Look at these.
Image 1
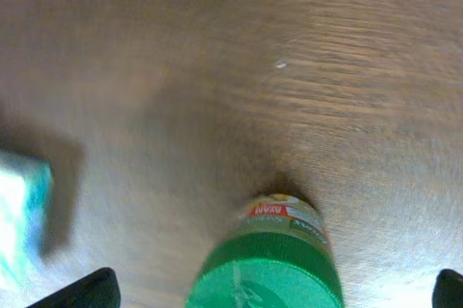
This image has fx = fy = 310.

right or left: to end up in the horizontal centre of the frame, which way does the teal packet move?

Right.

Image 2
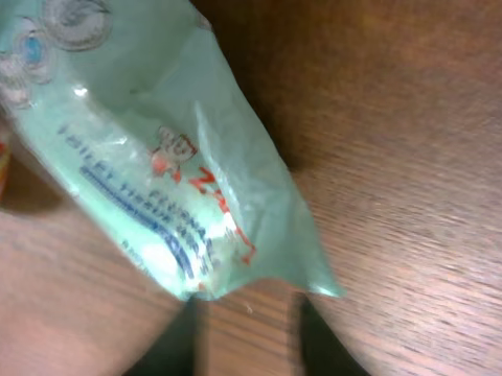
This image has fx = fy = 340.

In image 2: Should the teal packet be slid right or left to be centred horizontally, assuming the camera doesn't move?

Right.

